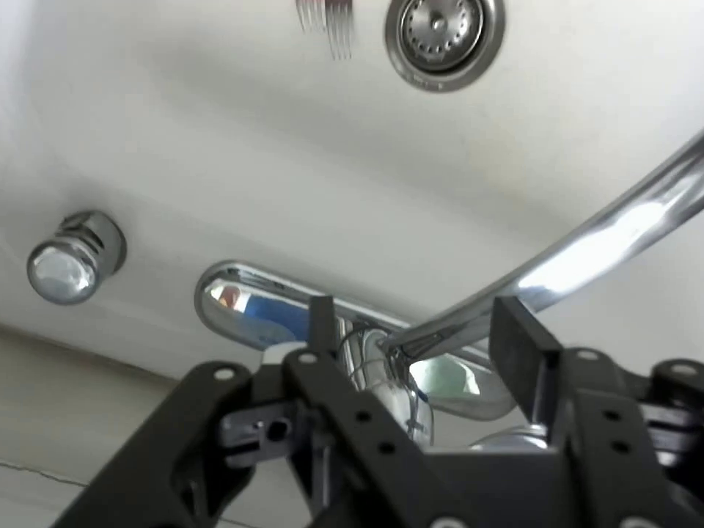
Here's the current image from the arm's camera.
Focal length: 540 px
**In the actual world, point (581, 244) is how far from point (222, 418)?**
0.211 m

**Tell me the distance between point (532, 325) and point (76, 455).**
0.317 m

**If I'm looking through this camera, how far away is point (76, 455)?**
0.339 m

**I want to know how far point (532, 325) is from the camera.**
0.146 m

